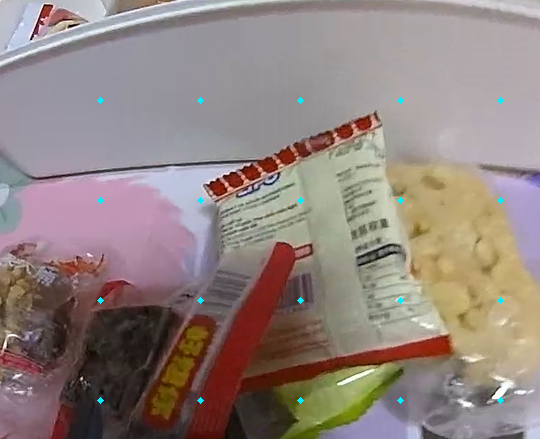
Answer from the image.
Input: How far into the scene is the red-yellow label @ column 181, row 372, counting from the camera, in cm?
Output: 10.4 centimetres
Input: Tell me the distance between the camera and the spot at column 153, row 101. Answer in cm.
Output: 17.2 centimetres
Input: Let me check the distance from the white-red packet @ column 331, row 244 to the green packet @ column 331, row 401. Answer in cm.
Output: 4.5 centimetres
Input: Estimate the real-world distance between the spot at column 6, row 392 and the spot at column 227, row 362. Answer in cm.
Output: 11.8 centimetres
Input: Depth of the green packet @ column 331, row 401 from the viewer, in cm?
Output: 11.9 centimetres
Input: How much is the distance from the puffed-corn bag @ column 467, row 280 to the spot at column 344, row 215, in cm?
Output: 4.2 centimetres
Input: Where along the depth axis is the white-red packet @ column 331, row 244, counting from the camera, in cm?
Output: 12.2 centimetres
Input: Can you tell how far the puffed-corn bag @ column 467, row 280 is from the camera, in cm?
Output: 12.2 centimetres
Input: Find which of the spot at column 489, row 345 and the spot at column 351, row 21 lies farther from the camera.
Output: The spot at column 351, row 21
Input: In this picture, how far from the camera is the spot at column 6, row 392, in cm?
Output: 14.8 centimetres
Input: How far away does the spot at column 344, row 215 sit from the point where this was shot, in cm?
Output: 12.5 centimetres
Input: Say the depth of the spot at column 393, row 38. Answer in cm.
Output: 13.7 centimetres
